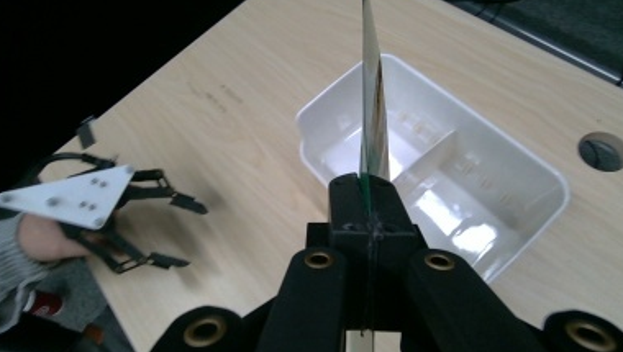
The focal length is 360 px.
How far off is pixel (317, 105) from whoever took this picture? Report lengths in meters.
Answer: 0.376m
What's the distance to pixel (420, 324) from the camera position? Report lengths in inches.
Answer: 2.5in
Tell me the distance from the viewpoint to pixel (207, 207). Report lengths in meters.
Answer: 0.454m
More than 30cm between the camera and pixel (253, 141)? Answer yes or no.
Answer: yes
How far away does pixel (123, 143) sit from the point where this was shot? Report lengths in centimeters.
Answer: 52.8cm
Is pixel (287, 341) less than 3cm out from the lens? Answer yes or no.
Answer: no
